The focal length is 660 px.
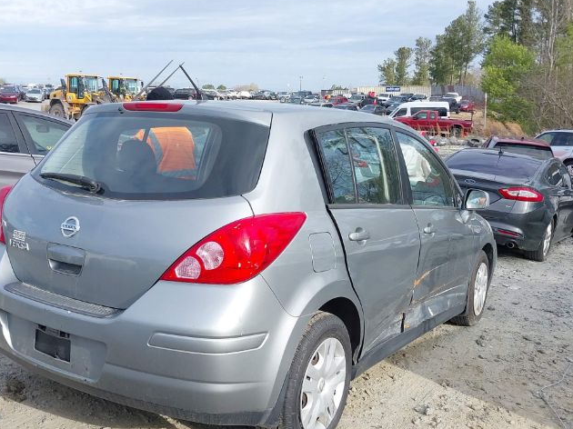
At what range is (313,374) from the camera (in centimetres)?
334

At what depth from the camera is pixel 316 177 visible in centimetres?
348

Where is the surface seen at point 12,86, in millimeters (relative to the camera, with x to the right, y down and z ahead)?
(-27243, -12700, 65236)

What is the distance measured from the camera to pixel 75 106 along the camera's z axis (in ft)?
116

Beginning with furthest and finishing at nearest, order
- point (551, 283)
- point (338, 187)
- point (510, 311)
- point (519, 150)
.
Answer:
point (519, 150) > point (551, 283) > point (510, 311) > point (338, 187)

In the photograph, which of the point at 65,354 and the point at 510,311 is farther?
the point at 510,311

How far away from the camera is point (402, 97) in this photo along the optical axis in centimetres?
6978

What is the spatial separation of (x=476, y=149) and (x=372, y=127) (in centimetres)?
624

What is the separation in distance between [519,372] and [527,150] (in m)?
9.08

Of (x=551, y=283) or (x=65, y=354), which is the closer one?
(x=65, y=354)

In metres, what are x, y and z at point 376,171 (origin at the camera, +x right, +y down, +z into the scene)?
(0.56, -0.26, 4.13)

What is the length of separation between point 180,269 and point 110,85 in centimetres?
3551

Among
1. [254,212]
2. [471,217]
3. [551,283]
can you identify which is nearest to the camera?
[254,212]

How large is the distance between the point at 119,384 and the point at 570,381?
3370 mm

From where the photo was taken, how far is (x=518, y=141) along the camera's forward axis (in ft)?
46.0

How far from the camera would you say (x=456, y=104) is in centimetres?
5791

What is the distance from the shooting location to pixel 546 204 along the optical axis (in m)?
8.82

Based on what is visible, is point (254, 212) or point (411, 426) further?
point (411, 426)

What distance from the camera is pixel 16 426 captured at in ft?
11.4

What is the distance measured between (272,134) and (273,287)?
81 centimetres

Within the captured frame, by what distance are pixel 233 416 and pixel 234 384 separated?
0.18 metres

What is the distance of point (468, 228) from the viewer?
5298 mm

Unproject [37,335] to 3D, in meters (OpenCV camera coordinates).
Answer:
(-1.24, 0.60, 3.23)
